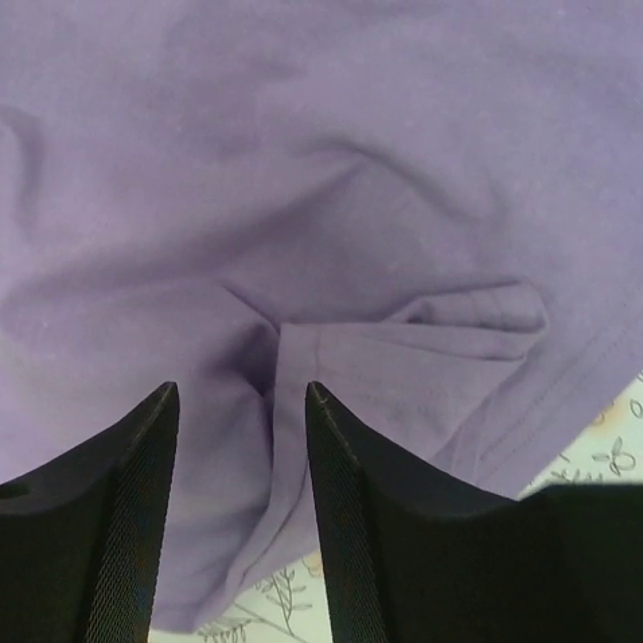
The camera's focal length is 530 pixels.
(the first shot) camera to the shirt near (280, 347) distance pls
Roughly 18.8 cm from the viewpoint.
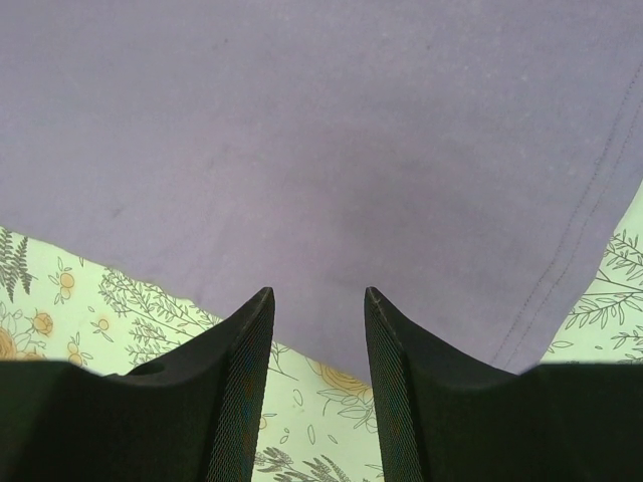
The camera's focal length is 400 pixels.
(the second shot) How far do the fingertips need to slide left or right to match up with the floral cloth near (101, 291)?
15.4 cm left to line up with the floral cloth near (101, 291).
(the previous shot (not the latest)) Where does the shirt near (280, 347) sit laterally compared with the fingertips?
Approximately 1.4 cm right.
